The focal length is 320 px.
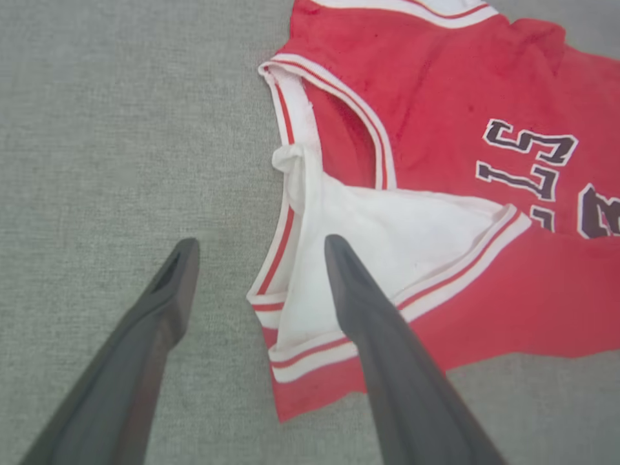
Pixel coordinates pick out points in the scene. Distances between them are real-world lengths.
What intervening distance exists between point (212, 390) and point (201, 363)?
0.046 feet

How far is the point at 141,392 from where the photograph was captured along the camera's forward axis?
0.060m

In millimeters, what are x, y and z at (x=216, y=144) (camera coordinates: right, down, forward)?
(-55, -52, 182)

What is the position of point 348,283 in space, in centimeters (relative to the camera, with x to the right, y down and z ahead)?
(1.0, 1.4, 8.6)

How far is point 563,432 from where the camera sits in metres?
0.205

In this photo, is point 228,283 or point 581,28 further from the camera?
point 581,28

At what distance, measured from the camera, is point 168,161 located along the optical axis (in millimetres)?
172

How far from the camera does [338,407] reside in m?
0.169

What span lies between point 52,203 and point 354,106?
179 mm

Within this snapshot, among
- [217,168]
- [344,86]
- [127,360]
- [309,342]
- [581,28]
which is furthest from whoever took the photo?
[581,28]

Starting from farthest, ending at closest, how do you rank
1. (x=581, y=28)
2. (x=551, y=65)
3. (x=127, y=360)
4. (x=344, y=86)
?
(x=581, y=28) > (x=551, y=65) > (x=344, y=86) > (x=127, y=360)

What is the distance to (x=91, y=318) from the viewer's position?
14.5 cm

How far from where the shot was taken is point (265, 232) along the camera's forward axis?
0.176 m

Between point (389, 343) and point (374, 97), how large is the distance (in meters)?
0.179

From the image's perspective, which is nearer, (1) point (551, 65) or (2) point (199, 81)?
(2) point (199, 81)

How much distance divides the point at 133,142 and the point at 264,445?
176mm

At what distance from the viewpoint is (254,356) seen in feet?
0.529

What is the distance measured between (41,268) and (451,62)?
294mm

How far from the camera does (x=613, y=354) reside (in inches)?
8.75

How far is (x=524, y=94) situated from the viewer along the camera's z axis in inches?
9.76

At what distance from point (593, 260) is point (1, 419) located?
340 millimetres

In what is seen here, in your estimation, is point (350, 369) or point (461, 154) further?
point (461, 154)

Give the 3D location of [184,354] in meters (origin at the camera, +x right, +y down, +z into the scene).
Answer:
(-0.062, 0.060, 0.153)
